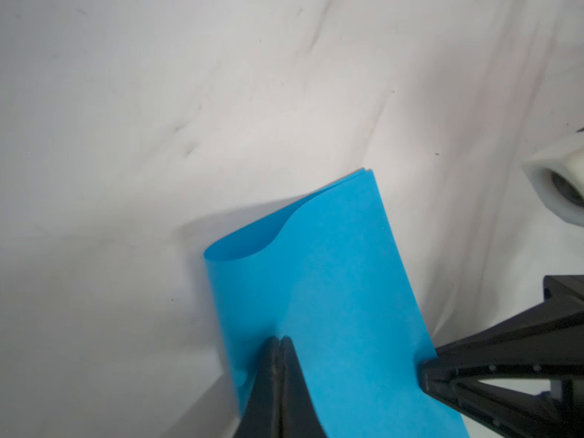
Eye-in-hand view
how much further is the point at (404, 81) than the point at (244, 225) from the cam
Round it.
Roughly 0.05 m
Assess if the point at (132, 320) is at a larger distance from the camera than the point at (303, 346). (Y/N)
N
What's the as-the-crow-flies distance from the point at (543, 344) to the point at (415, 39)? Round it.
Roughly 0.16 m
Find the depth of the point at (5, 379). Round it.
Roughly 0.06 m
When you look at this picture and think about how far things are from the camera, which would you say is nearer, the point at (415, 39) or the point at (543, 344)?
The point at (543, 344)
Next, the distance between the point at (5, 379) and the point at (132, 320). Round it.
Roughly 0.03 m
Based on this photo, what's the distance between the point at (404, 81) and the point at (244, 225)? Round it.
Roughly 0.12 m
